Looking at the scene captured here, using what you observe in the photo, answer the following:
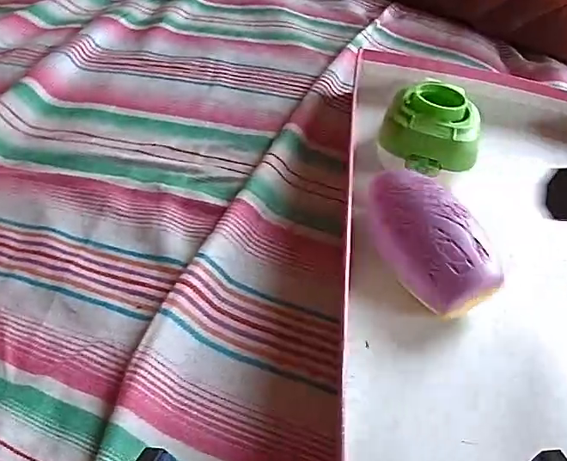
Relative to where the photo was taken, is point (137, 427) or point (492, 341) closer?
point (137, 427)

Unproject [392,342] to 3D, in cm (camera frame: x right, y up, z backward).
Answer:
(4.1, -4.2, -19.2)

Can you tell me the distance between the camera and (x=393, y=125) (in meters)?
0.25

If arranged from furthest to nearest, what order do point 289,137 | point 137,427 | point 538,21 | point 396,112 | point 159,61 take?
point 538,21
point 159,61
point 289,137
point 396,112
point 137,427

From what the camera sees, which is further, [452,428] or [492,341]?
[492,341]

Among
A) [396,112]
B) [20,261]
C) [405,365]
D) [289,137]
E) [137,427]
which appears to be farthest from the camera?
[289,137]

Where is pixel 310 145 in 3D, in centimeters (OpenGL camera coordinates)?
(1.4, 4.5, -27.8)

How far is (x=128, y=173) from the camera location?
0.869 feet

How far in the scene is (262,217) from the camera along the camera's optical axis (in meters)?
0.24

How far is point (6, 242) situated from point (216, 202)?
105 millimetres

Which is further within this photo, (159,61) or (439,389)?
(159,61)

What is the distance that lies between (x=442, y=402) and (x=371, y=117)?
180mm

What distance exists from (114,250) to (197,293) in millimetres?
54

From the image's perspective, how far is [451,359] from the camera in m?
0.19

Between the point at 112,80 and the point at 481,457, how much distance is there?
311mm

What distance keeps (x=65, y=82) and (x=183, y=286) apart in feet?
0.71

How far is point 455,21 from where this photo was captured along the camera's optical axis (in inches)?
17.25

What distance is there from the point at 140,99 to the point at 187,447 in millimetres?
226

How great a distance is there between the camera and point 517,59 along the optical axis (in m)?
0.40

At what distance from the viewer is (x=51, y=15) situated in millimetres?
416

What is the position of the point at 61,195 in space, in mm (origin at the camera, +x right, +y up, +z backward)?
(-114, 21, -255)

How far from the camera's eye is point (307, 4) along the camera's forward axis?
0.43m

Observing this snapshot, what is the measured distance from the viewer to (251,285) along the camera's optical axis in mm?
212
